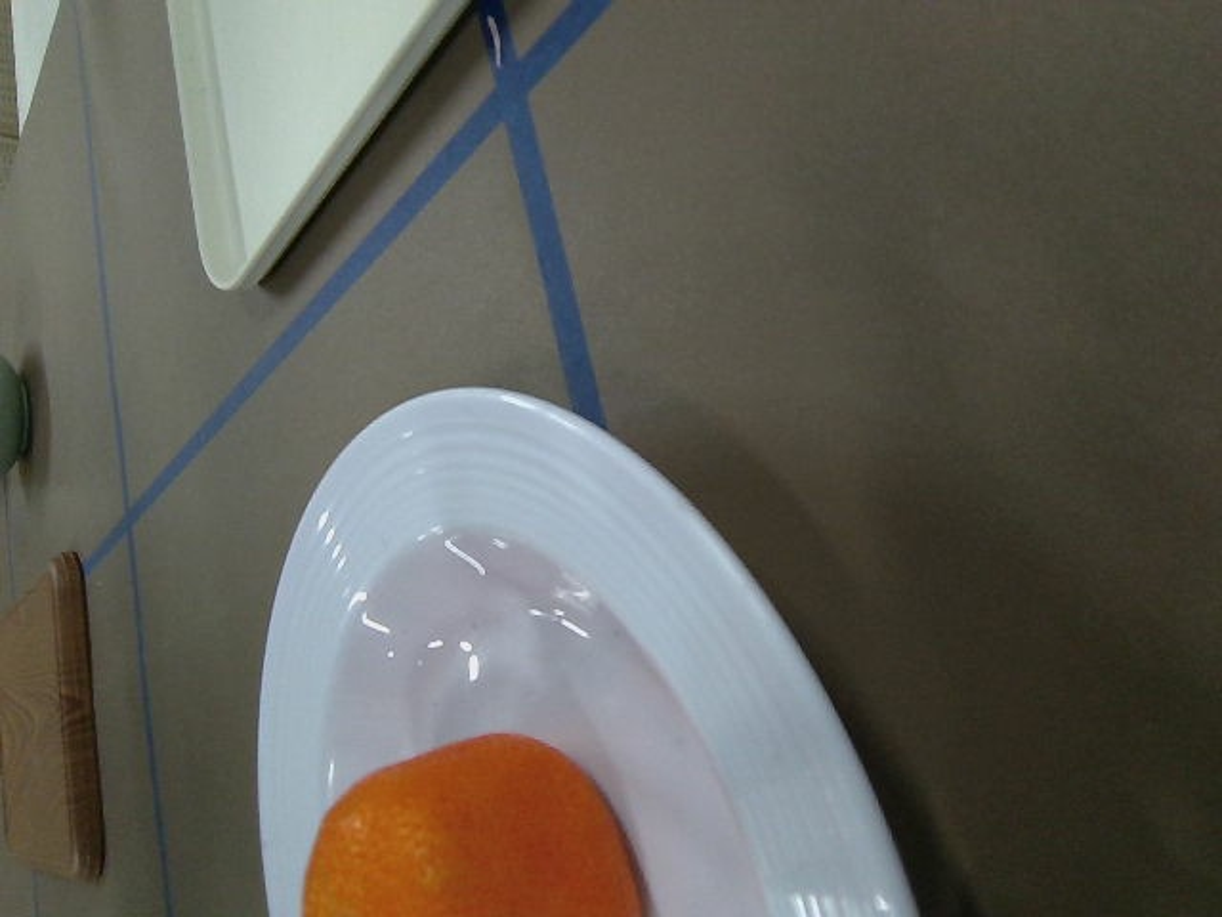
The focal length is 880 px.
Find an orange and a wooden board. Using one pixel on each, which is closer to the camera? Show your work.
Orange: pixel (489, 826), depth: about 17.3 cm
Wooden board: pixel (48, 740), depth: about 63.3 cm
Compare the depths: 17.3 < 63.3
Closer to the camera: orange
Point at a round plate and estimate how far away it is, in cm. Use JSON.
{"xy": [493, 572], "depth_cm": 20.0}
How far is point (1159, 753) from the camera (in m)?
0.124
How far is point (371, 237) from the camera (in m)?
0.291
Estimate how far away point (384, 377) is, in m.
0.287
